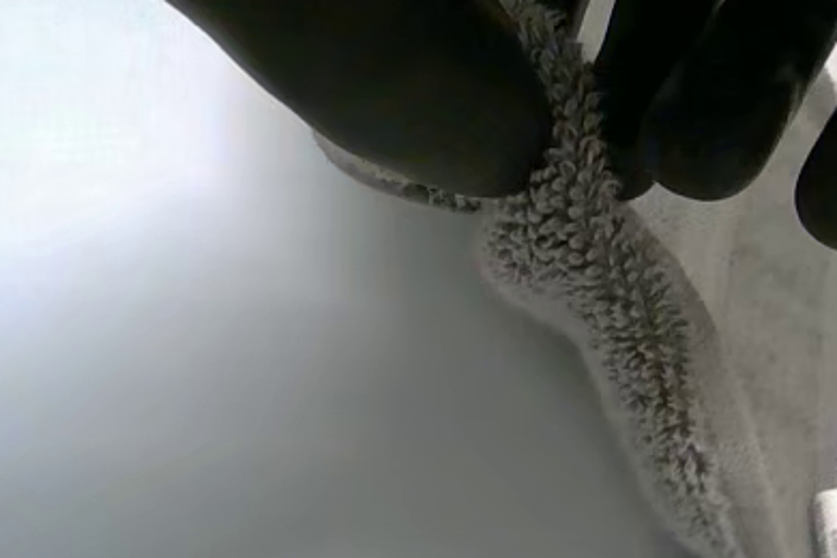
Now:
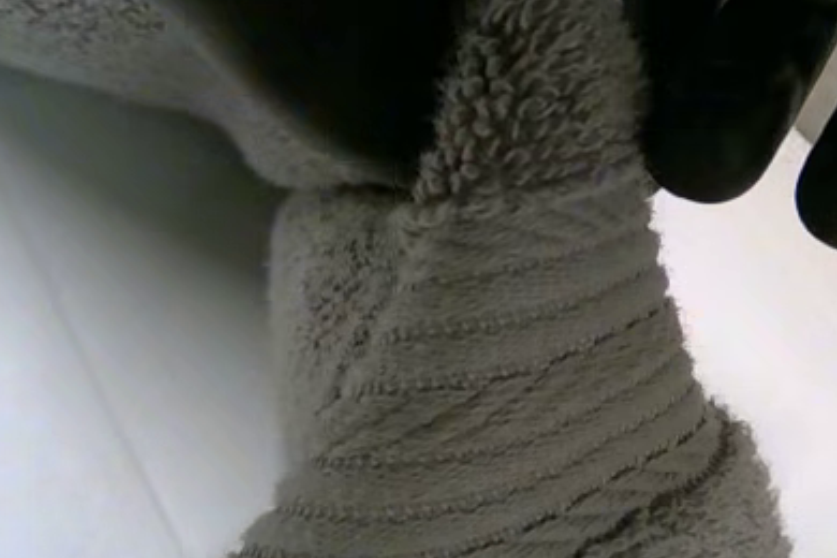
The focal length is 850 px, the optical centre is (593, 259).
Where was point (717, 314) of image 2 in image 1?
out of view
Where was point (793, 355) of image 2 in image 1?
out of view
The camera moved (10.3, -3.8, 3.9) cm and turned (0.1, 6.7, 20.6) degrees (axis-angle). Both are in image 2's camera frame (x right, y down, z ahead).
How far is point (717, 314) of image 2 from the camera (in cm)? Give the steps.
In image 1: out of view, so can't triangulate
Depth ≈ 44.7 cm
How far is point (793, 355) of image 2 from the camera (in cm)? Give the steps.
In image 1: out of view, so can't triangulate
Depth ≈ 46.0 cm
